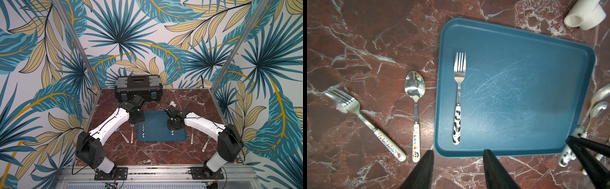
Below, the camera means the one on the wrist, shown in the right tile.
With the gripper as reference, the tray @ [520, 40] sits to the right.
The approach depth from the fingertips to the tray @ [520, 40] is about 191 mm.
